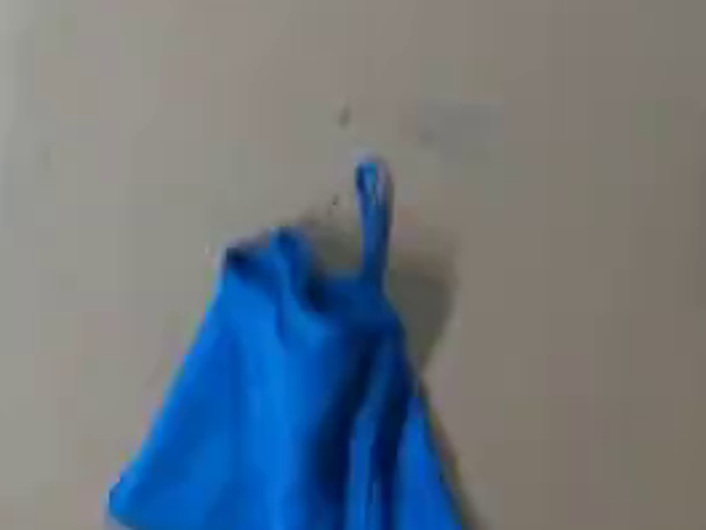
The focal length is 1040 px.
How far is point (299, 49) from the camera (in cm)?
40.9
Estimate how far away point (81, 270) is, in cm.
42.3
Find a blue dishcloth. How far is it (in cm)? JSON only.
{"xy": [286, 472], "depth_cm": 42.2}
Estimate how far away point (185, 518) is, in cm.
42.7
